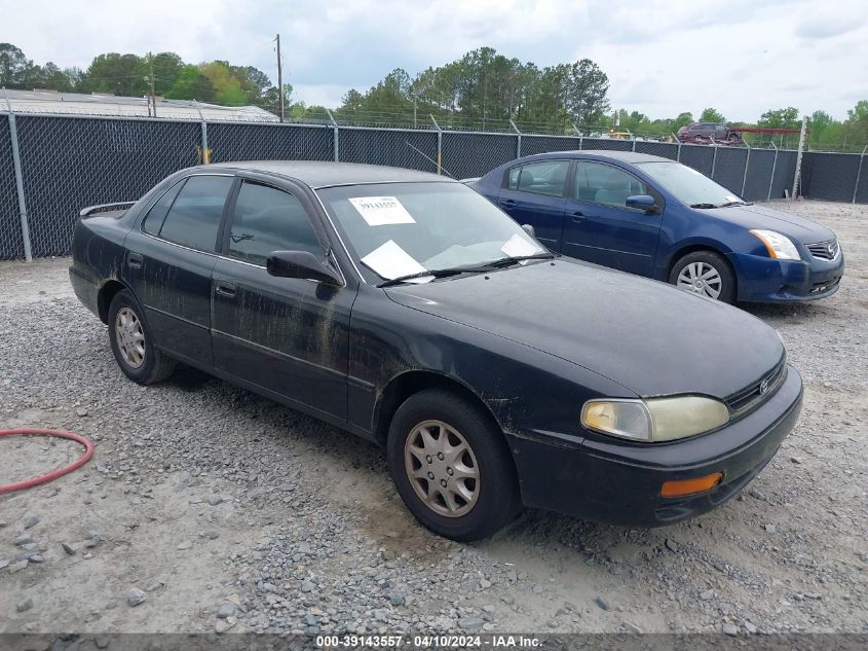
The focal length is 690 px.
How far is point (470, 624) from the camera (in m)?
2.613
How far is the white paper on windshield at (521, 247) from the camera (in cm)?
415.6
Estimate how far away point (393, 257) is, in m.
3.529
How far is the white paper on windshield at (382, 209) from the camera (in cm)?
380.1
